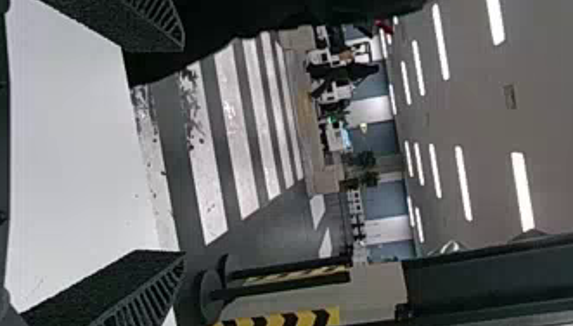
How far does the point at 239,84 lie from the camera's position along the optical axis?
3720mm

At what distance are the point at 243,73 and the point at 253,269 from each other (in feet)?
6.776

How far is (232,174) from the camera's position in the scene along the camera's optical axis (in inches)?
124.84

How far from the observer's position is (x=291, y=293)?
252.2cm

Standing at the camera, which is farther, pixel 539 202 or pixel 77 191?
pixel 539 202

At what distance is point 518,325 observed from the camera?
4.602ft

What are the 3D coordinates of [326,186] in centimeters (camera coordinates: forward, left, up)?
(671.5, -72.7, -41.5)

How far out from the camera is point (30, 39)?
0.433 metres

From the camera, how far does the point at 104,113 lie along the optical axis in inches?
20.94

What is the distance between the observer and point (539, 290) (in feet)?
4.377

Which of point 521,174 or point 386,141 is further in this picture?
point 386,141

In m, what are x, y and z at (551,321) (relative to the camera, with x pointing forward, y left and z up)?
(1.384, -1.035, -0.623)

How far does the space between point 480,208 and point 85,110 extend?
5.847m

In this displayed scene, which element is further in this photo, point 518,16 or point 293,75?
point 293,75

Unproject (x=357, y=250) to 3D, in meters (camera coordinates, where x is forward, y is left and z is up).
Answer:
(10.781, -2.066, -2.520)

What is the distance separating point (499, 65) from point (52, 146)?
4359 millimetres

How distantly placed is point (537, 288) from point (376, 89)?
29.323 feet

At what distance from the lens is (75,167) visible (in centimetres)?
46.9

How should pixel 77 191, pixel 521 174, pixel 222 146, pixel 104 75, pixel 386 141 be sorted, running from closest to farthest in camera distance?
pixel 77 191 < pixel 104 75 < pixel 222 146 < pixel 521 174 < pixel 386 141

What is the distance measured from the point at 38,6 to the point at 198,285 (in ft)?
6.878

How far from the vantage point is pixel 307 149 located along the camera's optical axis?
6.948 m

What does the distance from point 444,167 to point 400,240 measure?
147.33 inches

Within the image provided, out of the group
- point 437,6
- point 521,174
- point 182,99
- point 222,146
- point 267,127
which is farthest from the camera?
point 437,6
